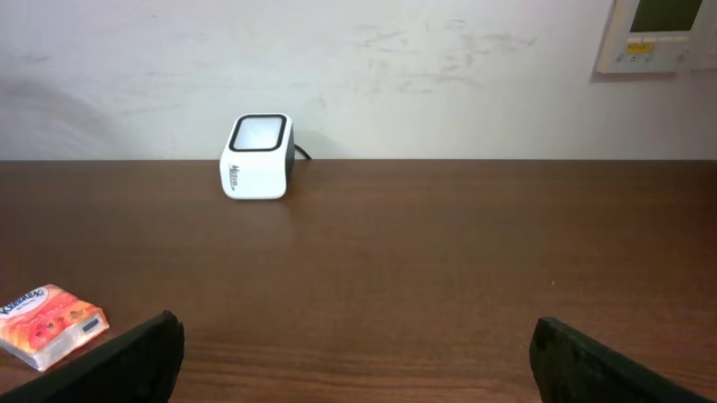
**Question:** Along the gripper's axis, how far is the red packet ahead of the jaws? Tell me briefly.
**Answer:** 14.6 cm or so.

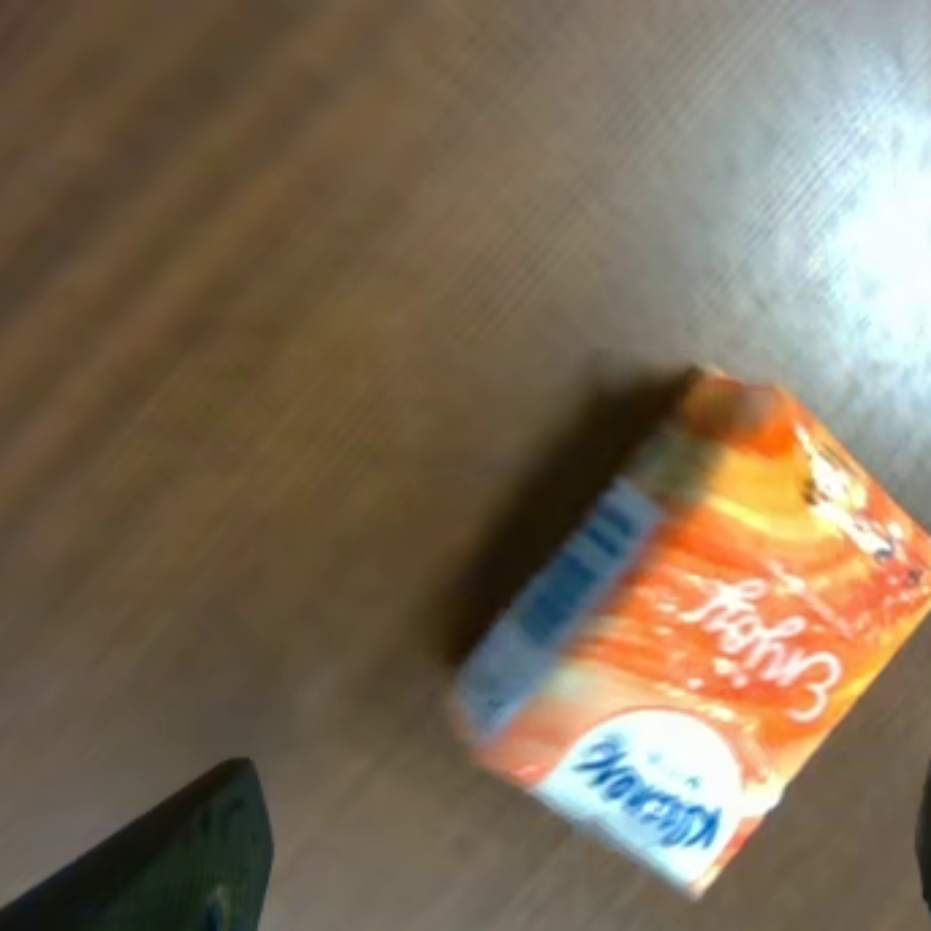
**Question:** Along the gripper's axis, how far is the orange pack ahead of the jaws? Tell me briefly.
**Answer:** 4.0 cm or so.

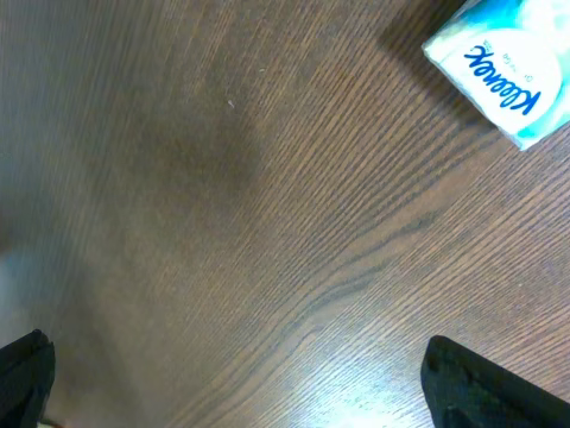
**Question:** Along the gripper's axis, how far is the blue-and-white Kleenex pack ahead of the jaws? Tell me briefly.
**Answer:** 6.0 cm or so.

